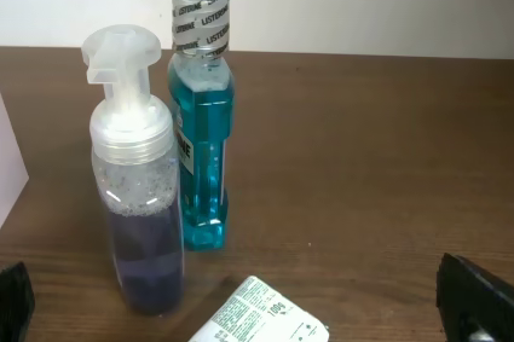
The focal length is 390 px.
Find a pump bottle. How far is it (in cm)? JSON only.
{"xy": [132, 201], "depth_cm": 18.9}
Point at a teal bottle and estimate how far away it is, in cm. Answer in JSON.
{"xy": [203, 141], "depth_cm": 22.7}
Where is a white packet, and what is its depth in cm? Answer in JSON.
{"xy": [253, 332], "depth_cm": 20.5}
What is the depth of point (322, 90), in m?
0.503
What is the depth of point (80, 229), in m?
0.301
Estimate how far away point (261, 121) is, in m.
0.437
